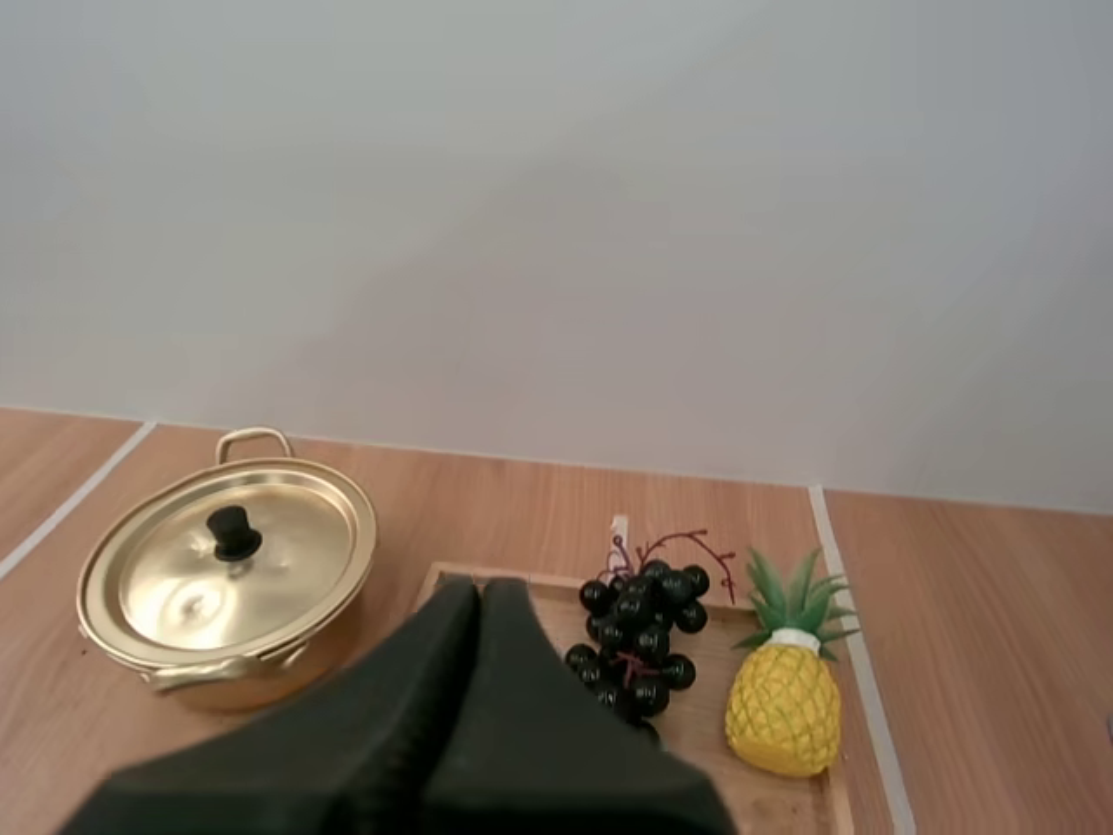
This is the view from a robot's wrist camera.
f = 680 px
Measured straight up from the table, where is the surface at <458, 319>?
Its height is 0.138 m.
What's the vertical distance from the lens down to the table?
The camera is at 0.385 m.
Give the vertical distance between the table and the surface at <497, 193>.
Its height is 0.239 m.
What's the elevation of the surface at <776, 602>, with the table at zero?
It's 0.058 m up.
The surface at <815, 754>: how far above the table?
Its height is 0.048 m.
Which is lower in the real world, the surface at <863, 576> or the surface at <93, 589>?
It's the surface at <863, 576>.
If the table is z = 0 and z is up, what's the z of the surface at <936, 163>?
Its height is 0.273 m.
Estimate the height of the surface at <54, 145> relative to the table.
Its height is 0.258 m.
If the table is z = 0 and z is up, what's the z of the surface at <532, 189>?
It's 0.243 m up.
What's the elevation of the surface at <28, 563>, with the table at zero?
Its height is 0.000 m.
